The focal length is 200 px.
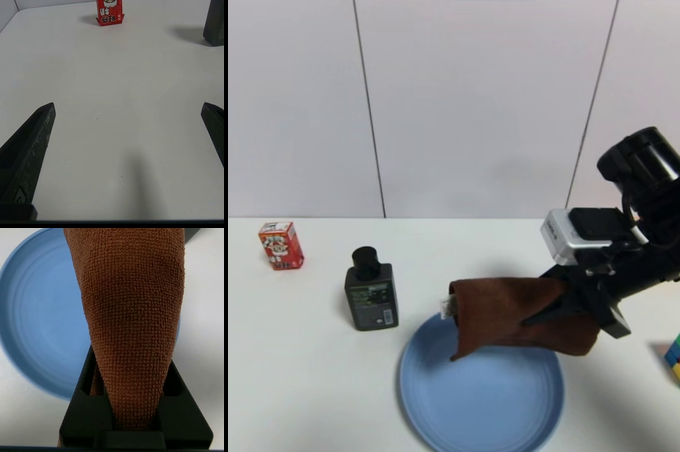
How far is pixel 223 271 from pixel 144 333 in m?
0.310

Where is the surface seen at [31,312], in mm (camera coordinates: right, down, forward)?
(-90, -30, 222)

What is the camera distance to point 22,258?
21.1 centimetres

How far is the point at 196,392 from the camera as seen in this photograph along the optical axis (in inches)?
10.70

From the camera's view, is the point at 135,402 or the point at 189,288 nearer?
the point at 135,402

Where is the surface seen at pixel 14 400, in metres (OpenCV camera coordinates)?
(-0.105, 0.065, 0.212)

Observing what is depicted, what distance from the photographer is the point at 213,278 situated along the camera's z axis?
306 mm

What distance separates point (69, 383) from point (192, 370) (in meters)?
0.165

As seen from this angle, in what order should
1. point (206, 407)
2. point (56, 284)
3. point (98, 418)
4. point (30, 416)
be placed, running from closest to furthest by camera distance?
point (98, 418) → point (30, 416) → point (56, 284) → point (206, 407)

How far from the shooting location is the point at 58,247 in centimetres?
23.4

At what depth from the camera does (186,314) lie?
284 millimetres

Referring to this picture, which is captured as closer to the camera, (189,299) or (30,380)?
(30,380)

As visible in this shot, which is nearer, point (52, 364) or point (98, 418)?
point (98, 418)

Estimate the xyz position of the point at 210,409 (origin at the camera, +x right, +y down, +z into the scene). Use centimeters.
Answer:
(13.4, 9.4, 27.4)

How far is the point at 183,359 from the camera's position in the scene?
0.273 metres

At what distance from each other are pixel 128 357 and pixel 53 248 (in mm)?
211

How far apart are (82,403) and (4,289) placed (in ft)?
0.582

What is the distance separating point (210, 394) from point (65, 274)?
248mm

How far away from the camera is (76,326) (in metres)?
0.238

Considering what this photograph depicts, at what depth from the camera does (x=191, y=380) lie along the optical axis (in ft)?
0.894

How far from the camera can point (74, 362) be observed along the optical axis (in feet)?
0.751

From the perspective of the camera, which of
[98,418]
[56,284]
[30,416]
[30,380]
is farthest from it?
[56,284]
